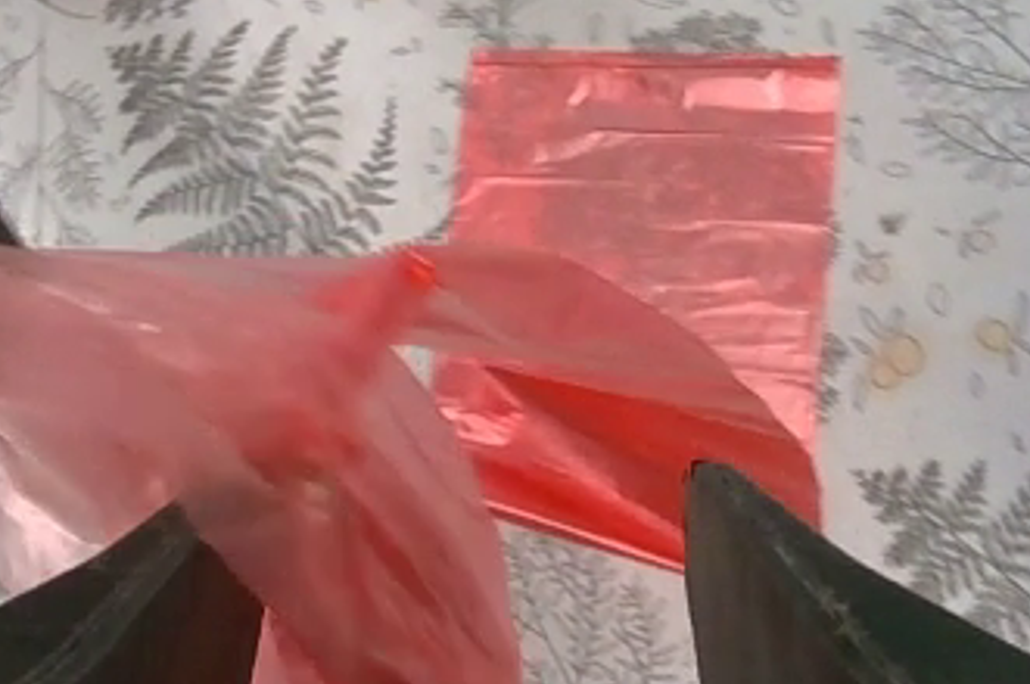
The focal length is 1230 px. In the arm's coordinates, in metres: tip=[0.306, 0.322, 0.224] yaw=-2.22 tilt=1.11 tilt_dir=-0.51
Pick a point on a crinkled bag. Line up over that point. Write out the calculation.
Crinkled bag: pixel (88, 390)
Spot straight below the gripper: (686, 558)
Error right in the picture ~ -0.036 m
Error up in the picture ~ 0.009 m
Picture right, in the arm's axes = (cos(yaw), sin(yaw)) = (cos(-2.22), sin(-2.22)) = (-0.605, -0.797)
Picture up, in the arm's axes = (-sin(yaw), cos(yaw)) = (0.797, -0.605)
Move = error right * picture right + error up * picture up = -0.036 * (-0.605, -0.797) + 0.009 * (0.797, -0.605) = (0.029, 0.023) m
Target = tip + move = (0.306, 0.322) + (0.029, 0.023) = (0.335, 0.345) m
Distance to move = sqrt(0.029**2 + 0.023**2) = 0.037 m
Lined up already (within 0.02 m)? 0.037 >= 0.02, so no
